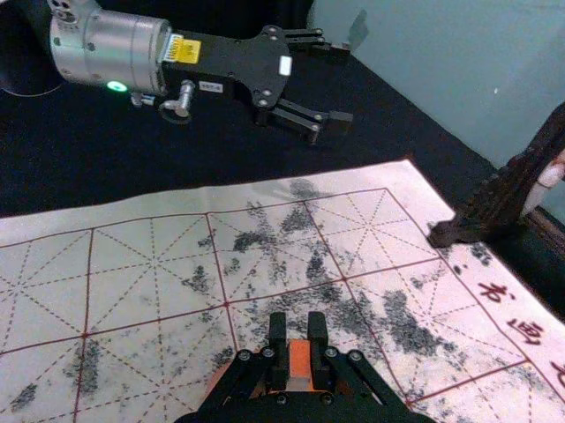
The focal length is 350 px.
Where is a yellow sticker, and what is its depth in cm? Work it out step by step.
Location: (187, 48)
Edges: (172, 49), (199, 53)
Size in the image = sqrt((199 - 172)^2 + (53 - 49)^2) = 27 px
True size ≈ 2.1 cm
Depth = focal length * true size / size in the image = 350 * 2.1 / 27 = 27.2 cm
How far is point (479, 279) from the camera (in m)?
0.294
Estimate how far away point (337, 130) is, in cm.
26.6
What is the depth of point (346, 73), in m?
0.603
